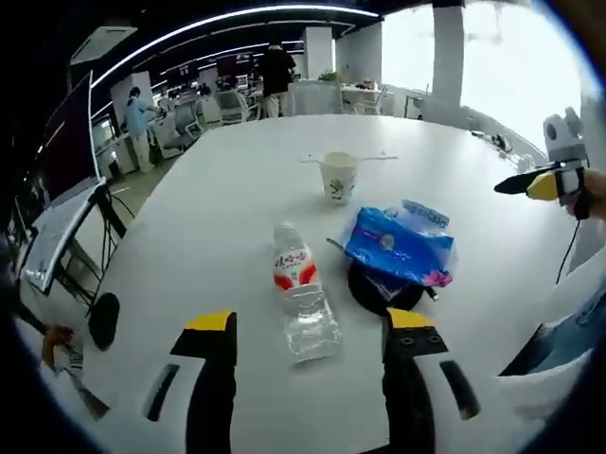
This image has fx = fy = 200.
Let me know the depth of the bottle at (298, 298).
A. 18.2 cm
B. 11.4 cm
A
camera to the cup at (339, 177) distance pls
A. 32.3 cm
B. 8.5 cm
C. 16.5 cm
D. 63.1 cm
A
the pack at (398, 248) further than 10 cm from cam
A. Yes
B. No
A
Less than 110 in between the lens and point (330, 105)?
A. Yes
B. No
A
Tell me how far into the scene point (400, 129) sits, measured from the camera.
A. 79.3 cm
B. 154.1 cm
A
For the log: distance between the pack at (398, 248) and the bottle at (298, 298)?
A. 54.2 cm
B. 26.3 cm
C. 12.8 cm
C
